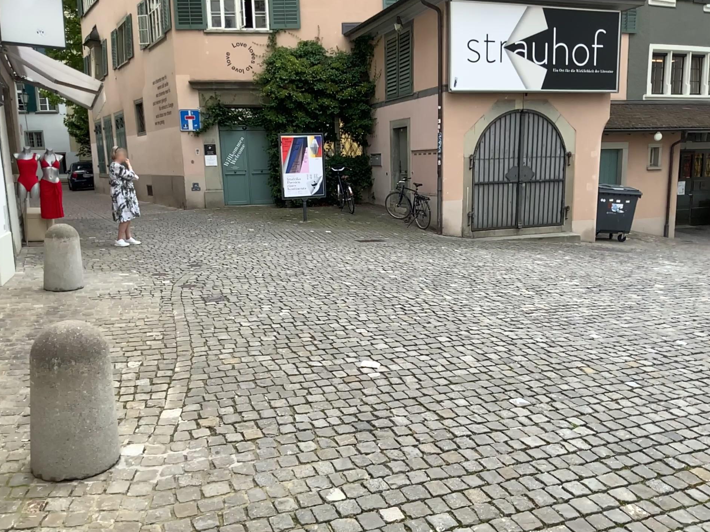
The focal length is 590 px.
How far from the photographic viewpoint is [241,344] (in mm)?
4656

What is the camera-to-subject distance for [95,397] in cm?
270

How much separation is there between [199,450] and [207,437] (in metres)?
0.16

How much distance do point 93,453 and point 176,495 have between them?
46 centimetres

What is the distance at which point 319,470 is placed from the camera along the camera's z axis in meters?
2.81

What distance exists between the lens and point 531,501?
264 centimetres

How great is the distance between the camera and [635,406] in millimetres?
3707

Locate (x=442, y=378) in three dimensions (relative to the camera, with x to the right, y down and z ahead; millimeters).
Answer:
(601, 772, 4086)

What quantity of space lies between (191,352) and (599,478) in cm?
289

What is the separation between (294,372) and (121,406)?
1.15 meters

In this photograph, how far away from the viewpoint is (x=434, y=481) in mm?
2760

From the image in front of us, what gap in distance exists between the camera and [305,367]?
421 centimetres

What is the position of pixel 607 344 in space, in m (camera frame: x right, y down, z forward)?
(2.10, 0.66, 4.97)

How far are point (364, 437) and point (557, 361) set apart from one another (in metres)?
2.02

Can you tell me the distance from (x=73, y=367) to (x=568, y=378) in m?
3.16

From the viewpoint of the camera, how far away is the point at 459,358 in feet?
14.8

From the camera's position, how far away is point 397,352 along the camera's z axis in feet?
15.1

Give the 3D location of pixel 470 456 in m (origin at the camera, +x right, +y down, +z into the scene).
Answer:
(0.58, 0.96, 3.01)
